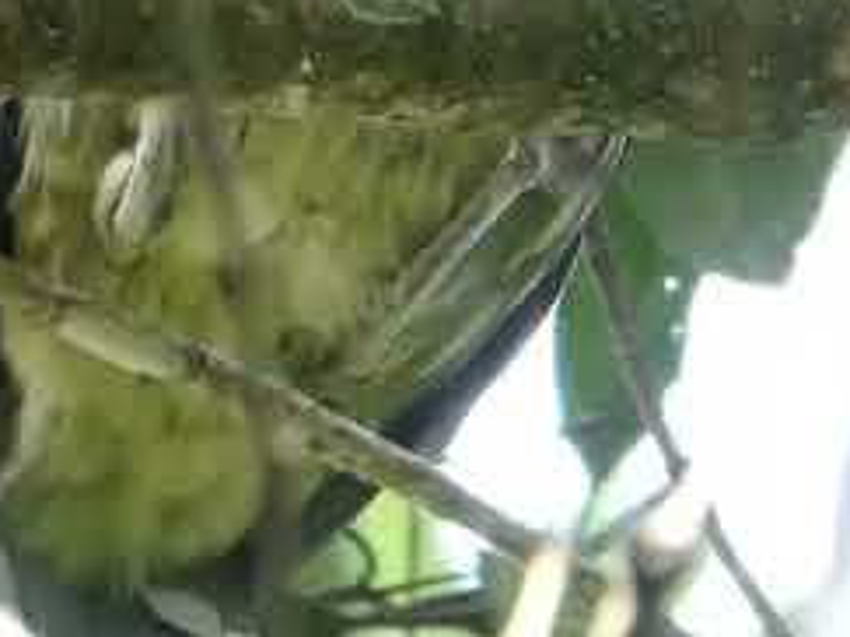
Prompt: For the log: distance between the tree branch at (428, 29) and the green leaf at (596, 344)? I need it in cm. Reply in plain English.
Response: The straight-line distance between the tree branch at (428, 29) and the green leaf at (596, 344) is 10.8 centimeters.

Prompt: Depth of the tree branch at (428, 29) from the viewer? I need it in cm. Reply in plain English.
Response: The estimated depth of the tree branch at (428, 29) from the camera is 73.1 centimeters.

